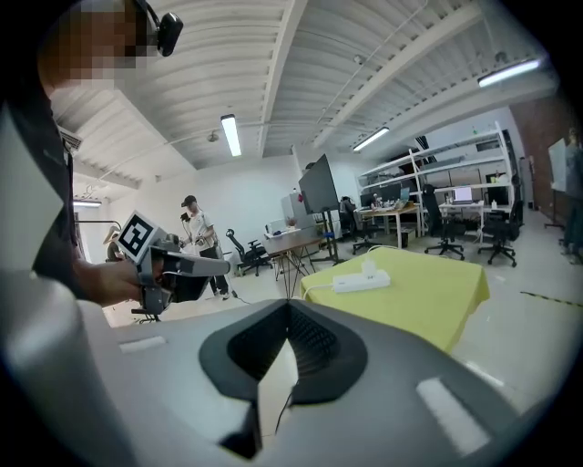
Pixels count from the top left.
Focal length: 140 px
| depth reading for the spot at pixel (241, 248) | 2.8 m |
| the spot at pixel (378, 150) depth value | 3.4 m |
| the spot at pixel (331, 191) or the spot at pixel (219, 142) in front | the spot at pixel (331, 191) |
